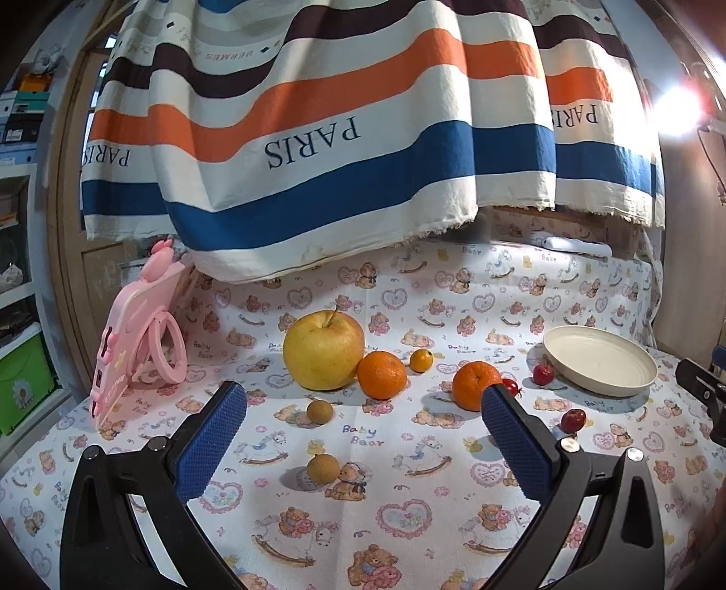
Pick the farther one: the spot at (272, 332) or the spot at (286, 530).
The spot at (272, 332).
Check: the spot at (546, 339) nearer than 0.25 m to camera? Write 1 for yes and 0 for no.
0
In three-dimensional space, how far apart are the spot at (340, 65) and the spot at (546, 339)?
0.480 m.
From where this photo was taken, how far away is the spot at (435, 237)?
0.390 m.
